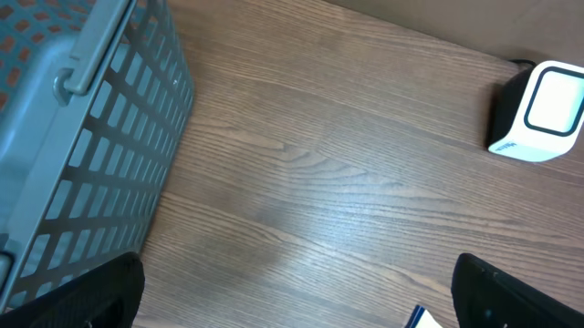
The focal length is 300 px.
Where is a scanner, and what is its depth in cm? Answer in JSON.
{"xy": [538, 115], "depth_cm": 40.0}
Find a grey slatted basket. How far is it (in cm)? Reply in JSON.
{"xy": [82, 156], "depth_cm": 20.3}
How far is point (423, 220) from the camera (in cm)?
43.9
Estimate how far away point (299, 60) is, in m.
0.475
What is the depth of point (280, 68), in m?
0.471
